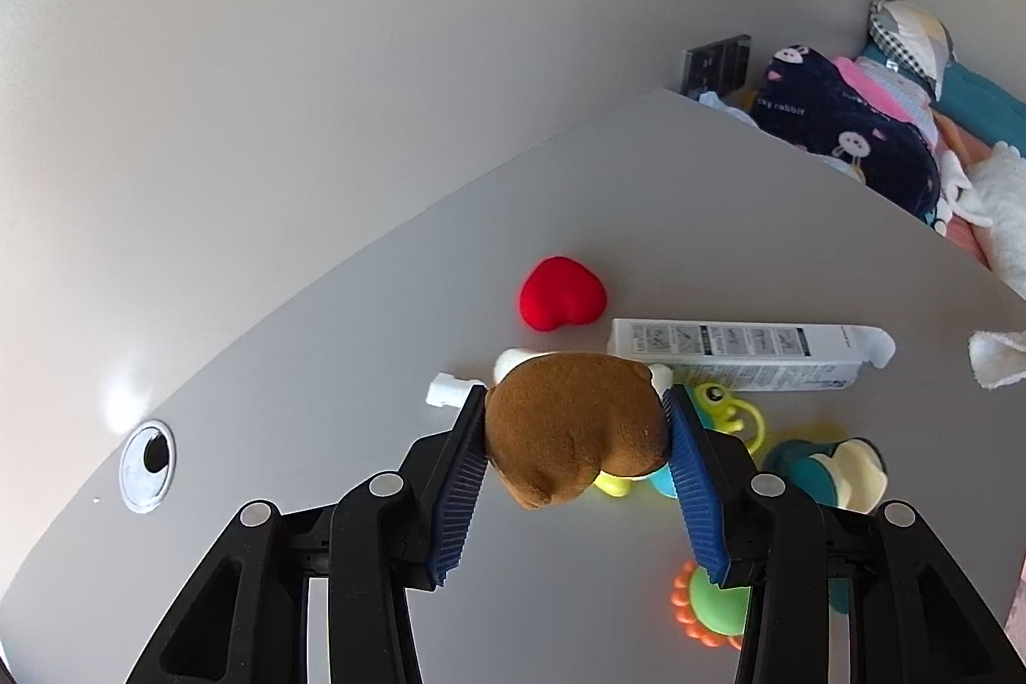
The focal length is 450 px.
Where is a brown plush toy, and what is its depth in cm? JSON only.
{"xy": [564, 418], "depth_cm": 9.3}
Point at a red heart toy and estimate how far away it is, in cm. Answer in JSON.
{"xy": [560, 292], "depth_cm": 24.3}
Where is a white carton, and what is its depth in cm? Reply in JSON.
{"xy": [731, 355], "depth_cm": 21.4}
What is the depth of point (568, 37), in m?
0.328
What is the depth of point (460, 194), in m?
0.331
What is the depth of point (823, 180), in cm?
36.9
